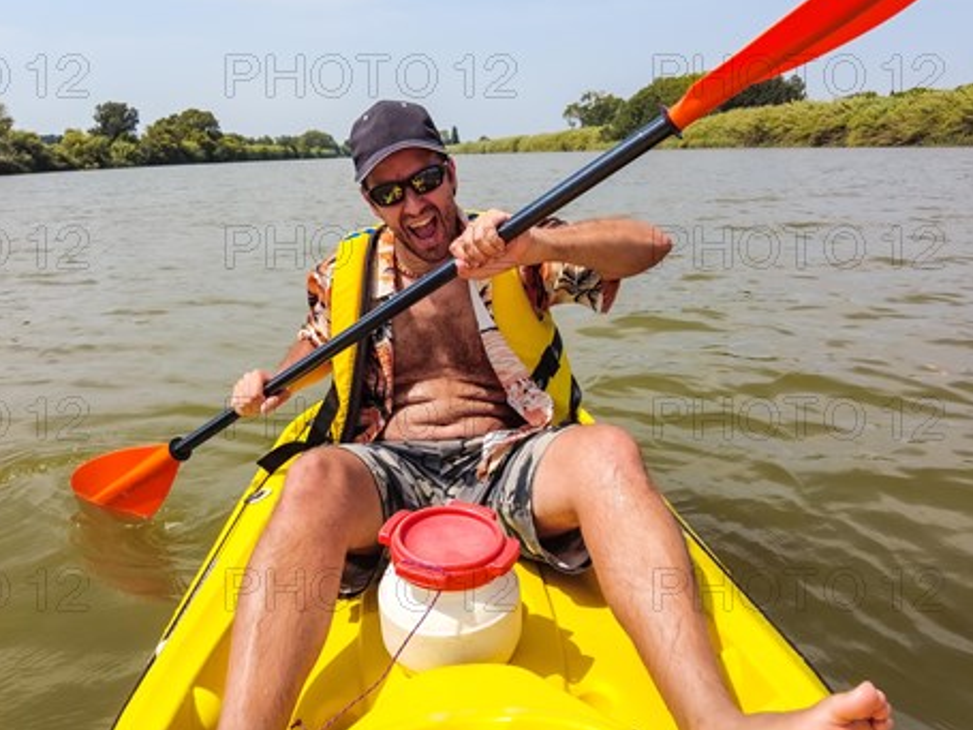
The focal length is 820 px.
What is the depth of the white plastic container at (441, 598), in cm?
166.5
